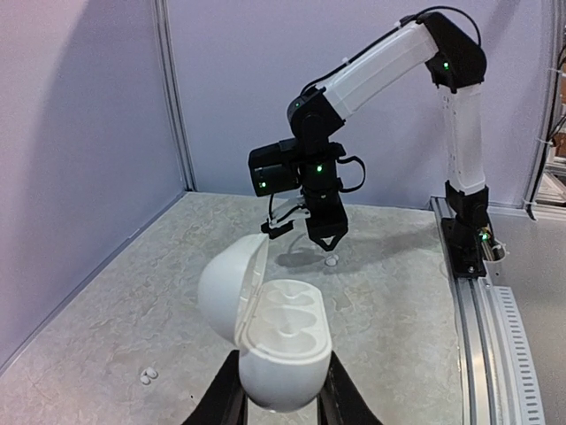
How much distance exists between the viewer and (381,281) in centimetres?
50.7

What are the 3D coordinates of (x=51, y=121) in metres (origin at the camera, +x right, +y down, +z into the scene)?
(-0.459, -0.174, 0.463)

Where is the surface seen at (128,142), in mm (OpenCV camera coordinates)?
(-390, -170, 690)

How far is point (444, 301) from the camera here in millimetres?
442

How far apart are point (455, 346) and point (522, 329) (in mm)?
134

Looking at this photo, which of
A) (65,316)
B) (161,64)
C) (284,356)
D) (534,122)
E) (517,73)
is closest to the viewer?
(284,356)

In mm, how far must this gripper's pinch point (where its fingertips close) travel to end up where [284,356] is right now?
34

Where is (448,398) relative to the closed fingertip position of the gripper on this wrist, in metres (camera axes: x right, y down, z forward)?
(0.218, 0.194, 0.202)

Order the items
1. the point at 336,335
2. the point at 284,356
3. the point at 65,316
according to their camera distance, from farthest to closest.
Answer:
the point at 65,316
the point at 336,335
the point at 284,356

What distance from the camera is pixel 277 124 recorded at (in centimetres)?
78.2

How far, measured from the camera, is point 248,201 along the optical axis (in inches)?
31.84

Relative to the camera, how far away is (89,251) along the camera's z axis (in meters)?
0.59

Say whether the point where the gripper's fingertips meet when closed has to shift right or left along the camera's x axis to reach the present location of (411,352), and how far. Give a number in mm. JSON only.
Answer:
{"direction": "right", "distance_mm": 187}

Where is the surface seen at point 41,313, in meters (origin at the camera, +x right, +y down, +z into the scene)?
(-0.493, 0.216, 0.455)

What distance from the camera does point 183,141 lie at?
0.89m

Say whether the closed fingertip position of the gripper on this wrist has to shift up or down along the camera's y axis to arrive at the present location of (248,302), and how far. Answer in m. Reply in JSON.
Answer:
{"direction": "up", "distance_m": 0.028}

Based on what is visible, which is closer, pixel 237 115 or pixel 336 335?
pixel 336 335

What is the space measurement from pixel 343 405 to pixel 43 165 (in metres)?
0.64

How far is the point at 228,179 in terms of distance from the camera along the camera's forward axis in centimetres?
91.8

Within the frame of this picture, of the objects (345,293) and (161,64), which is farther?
(161,64)

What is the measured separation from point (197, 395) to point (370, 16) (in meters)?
0.80

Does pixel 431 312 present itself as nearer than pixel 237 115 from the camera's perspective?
Yes

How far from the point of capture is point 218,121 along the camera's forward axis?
0.83 metres

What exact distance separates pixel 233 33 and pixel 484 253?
0.79 m

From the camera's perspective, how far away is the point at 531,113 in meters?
0.54

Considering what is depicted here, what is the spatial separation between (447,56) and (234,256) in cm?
41.5

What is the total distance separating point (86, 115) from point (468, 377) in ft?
2.79
